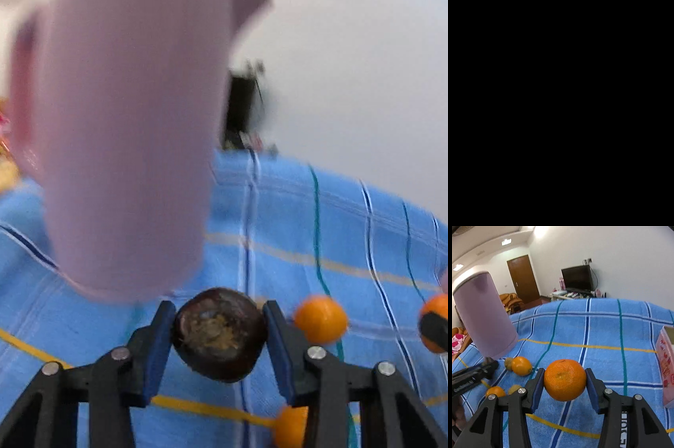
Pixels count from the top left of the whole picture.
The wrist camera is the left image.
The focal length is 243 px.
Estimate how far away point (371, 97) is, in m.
0.96
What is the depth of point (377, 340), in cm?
16.7
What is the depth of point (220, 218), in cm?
26.0
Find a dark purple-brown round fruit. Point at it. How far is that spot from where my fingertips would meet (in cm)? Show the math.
Where the fingertips would meet: pixel (218, 310), depth ≈ 13.1 cm
Dark purple-brown round fruit: pixel (219, 338), depth ≈ 9.9 cm
Forward = object depth − fingertip depth = 9.9 − 13.1 = -3.2 cm
Right of the fingertips ≈ 0.1 cm
Down from the fingertips ≈ 0.4 cm
Straight-line distance = √(forward² + right² + down²) = √((-3.2)² + 0.1² + 0.4²) = 3.2 cm
